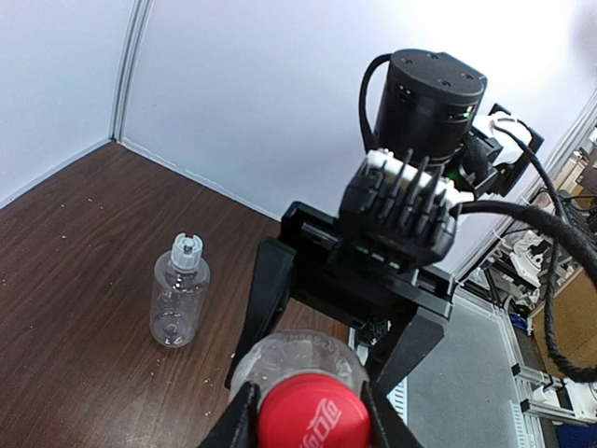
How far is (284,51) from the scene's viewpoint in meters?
0.57

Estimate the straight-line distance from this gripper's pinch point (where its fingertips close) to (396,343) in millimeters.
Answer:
61

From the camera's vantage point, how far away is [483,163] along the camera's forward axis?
0.741ft

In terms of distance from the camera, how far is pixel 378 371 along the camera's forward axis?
0.14m

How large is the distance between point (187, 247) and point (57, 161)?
20.95 inches

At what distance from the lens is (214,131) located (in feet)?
2.29

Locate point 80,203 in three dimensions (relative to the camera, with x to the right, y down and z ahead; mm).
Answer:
(-445, -59, 505)

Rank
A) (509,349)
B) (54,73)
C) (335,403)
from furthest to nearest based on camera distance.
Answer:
(509,349)
(54,73)
(335,403)

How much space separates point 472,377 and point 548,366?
7.652 ft

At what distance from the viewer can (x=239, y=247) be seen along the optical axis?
610mm

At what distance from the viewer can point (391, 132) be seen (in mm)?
170

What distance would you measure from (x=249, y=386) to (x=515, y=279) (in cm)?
138.1

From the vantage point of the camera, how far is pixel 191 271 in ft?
1.07

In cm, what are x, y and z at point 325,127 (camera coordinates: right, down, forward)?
(3.8, -22.7, 64.9)

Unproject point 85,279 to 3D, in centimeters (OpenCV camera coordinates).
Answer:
(-34.8, 7.3, 40.5)

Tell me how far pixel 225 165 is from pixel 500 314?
92.1 cm

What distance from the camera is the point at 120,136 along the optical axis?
73.3 cm

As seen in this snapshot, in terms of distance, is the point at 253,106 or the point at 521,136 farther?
the point at 253,106

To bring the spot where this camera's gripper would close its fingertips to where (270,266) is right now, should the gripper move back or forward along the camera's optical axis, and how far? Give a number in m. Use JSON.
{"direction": "forward", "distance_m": 0.058}

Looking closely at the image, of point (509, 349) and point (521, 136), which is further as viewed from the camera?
point (509, 349)

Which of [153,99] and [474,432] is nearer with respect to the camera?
[474,432]

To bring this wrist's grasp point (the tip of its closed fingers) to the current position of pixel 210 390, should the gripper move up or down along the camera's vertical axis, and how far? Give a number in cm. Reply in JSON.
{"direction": "down", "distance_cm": 16.1}

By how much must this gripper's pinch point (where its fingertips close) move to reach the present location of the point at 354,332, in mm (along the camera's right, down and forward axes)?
(87, 134, 473)

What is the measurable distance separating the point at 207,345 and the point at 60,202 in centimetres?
40.8

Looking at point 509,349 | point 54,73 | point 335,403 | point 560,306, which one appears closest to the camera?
point 335,403

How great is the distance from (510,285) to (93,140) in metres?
1.56

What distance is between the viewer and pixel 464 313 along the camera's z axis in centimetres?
76.3
